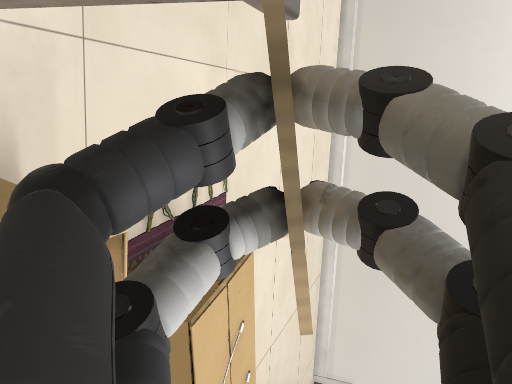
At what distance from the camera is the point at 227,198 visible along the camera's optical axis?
4.774 feet

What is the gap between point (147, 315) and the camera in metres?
0.102

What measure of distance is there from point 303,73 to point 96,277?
7.2 cm

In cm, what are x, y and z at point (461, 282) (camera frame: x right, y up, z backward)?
(4.5, -2.0, -9.9)

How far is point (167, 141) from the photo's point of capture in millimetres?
93

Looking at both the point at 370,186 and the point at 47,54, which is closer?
the point at 47,54

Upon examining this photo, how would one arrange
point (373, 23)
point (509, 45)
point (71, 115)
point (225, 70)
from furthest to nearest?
point (373, 23), point (509, 45), point (225, 70), point (71, 115)

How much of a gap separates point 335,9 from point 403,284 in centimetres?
278.9

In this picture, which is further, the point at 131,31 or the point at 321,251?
the point at 321,251

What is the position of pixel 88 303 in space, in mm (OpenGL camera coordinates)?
(-22, -15, -61)

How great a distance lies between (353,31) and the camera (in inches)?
109.48

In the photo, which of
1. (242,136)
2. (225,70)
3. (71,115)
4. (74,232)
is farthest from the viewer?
(225,70)

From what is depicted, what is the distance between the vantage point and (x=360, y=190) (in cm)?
293.5

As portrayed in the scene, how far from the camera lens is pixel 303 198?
135mm

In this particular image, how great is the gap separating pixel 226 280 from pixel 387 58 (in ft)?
7.304

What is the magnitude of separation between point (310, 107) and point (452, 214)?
2905 mm

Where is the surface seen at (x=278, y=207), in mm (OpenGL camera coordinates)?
(7, -5, -133)

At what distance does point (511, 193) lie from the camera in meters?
0.065

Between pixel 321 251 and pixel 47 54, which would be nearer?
pixel 47 54

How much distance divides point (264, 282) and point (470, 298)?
1862mm

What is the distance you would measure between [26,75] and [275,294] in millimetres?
1616

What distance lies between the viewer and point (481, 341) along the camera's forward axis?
87 millimetres

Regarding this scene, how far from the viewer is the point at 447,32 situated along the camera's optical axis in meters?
2.617
